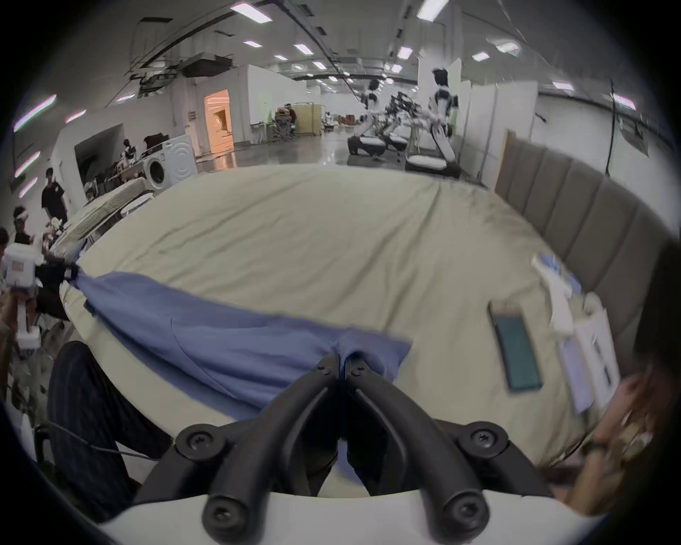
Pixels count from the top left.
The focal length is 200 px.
range to the point at (433,199): 0.633 m.
distance the point at (256,154) to the point at (187,362): 5.384 m.
viewer distance to the point at (345,246): 0.399 m.
sensor-to-point at (256,154) distance: 4.191 m.
